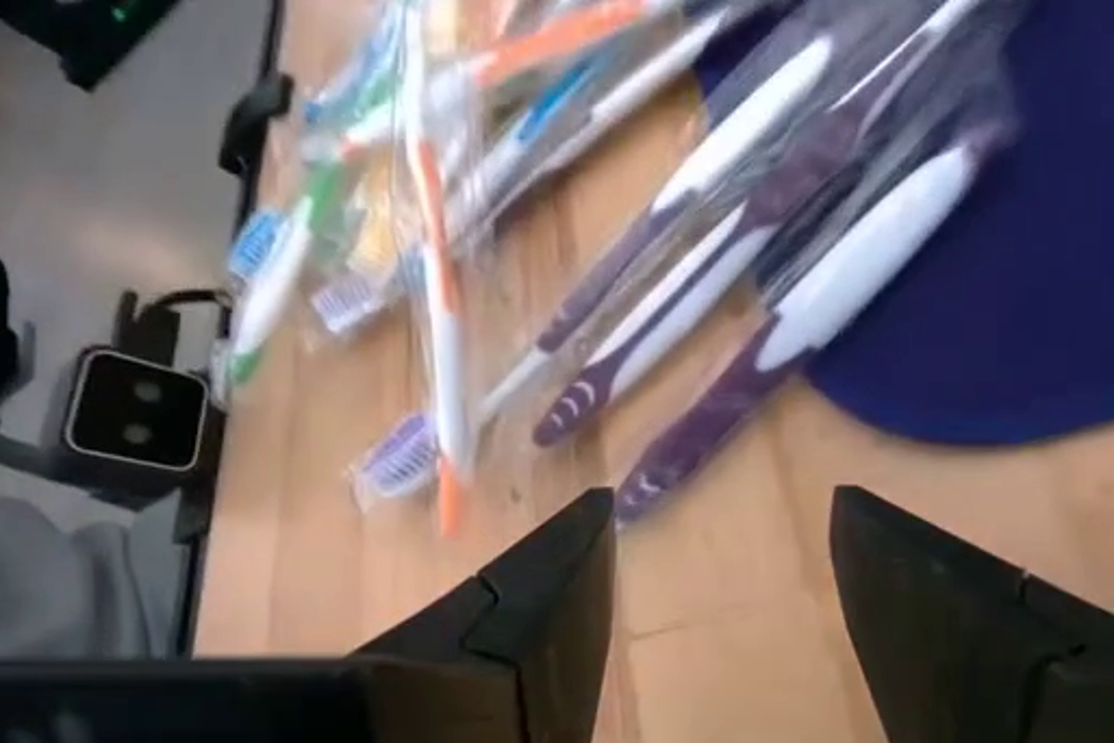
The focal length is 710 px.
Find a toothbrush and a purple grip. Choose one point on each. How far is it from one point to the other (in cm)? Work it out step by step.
Toothbrush: pixel (858, 268), depth ≈ 15.1 cm
Purple grip: pixel (700, 433), depth ≈ 16.5 cm
Gap across the image ≈ 4.9 cm
Depth gap = 16.5 - 15.1 = 1.4 cm
Distance = √(gap across the image² + depth gap²) = √(4.9² + 1.4²) = 5.1 cm
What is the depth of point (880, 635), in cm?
8.8
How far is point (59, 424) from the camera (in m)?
0.244
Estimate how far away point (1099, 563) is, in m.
0.118
